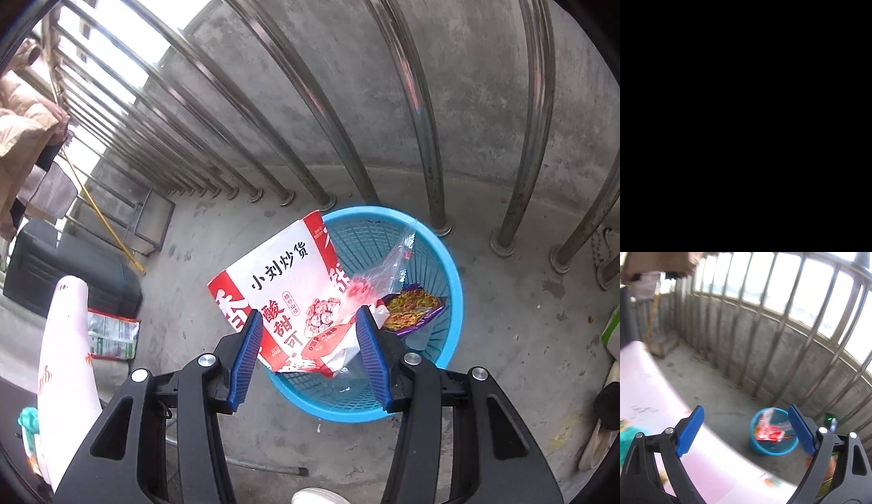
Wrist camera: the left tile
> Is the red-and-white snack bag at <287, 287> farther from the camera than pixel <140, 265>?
no
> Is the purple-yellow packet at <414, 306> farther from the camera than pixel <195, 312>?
no
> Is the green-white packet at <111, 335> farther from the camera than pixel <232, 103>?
yes
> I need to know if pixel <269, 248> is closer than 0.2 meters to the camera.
no
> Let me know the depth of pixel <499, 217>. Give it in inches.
about 14.6 inches
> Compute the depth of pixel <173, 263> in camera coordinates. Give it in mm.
about 957 millimeters
